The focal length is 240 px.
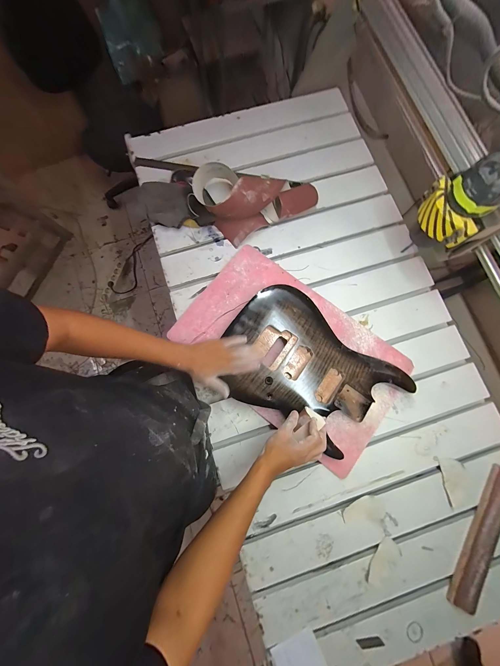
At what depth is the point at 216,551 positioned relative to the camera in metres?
0.360

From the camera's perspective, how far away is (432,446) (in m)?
0.563

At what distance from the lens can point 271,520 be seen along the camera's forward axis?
53.3 cm

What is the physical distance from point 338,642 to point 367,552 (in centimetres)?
17.3

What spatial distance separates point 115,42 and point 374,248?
171.6 cm

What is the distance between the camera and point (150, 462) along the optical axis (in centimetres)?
31.3

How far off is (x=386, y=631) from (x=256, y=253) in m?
0.897

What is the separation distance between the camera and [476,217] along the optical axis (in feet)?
1.321

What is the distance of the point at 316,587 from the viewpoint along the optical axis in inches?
19.98

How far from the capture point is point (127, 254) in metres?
1.506

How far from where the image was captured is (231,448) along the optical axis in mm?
567

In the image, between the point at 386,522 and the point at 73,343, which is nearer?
the point at 73,343

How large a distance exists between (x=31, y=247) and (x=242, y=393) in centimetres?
173.3

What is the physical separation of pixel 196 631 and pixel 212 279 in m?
0.625

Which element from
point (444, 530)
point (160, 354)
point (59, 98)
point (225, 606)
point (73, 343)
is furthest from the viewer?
point (59, 98)

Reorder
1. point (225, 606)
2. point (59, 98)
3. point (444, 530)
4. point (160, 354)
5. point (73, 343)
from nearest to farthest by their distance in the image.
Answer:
point (73, 343) → point (160, 354) → point (444, 530) → point (225, 606) → point (59, 98)

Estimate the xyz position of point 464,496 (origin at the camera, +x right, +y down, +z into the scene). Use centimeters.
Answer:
(48.4, 36.9, 53.6)

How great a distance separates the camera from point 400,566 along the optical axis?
1.670 feet

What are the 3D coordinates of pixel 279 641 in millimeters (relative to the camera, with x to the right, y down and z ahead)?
(61, 639, 490)

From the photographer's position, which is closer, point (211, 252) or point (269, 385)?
point (269, 385)

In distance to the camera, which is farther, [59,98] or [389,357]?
[59,98]

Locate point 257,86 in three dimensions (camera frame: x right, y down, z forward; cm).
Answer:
(4.5, -144.0, 138.3)

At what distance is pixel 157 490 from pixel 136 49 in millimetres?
2019
